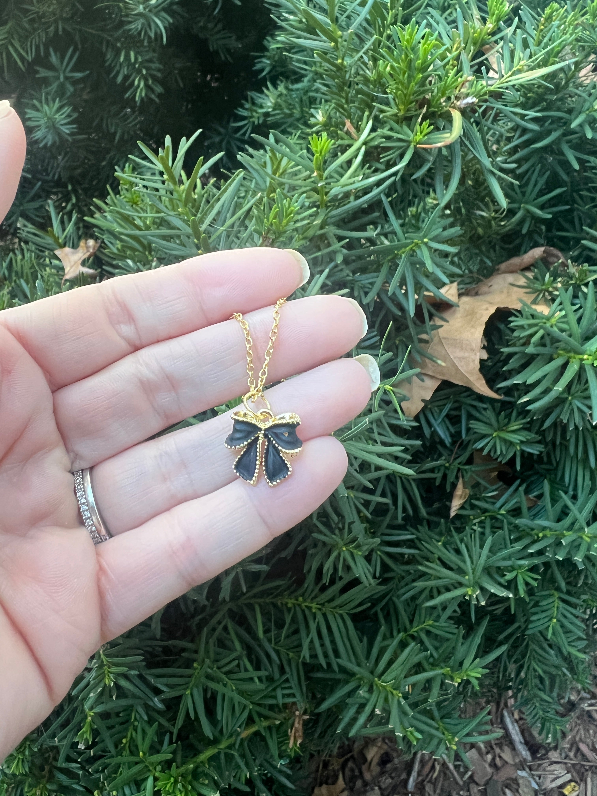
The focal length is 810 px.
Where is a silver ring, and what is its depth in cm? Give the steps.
Position in the image: (90, 507)
Edge pixels: (78, 469), (100, 543)
Span in pixels = √((100 − 78)² + (543 − 469)²) = 77 px
Actual span ≈ 1.8 cm
Distance from the camera = focal length × actual span ÷ span in pixels = 810 × 1.8 ÷ 77 = 18.9 cm
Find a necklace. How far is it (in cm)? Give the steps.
Position in the image: (263, 423)
Edge pixels: (269, 485), (279, 298)
Span in pixels = √((279 − 269)² + (485 − 298)²) = 187 px
Actual span ≈ 4.3 cm
Distance from the camera = focal length × actual span ÷ span in pixels = 810 × 4.3 ÷ 187 = 18.6 cm
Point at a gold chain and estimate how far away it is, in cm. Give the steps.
Position in the image: (268, 352)
Edge pixels: (252, 400), (279, 298)
Span in pixels = √((279 − 252)² + (400 − 298)²) = 106 px
Actual span ≈ 2.5 cm
Distance from the camera = focal length × actual span ÷ span in pixels = 810 × 2.5 ÷ 106 = 19.1 cm
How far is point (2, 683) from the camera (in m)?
0.156
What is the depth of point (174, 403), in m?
0.194
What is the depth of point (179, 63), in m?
0.236
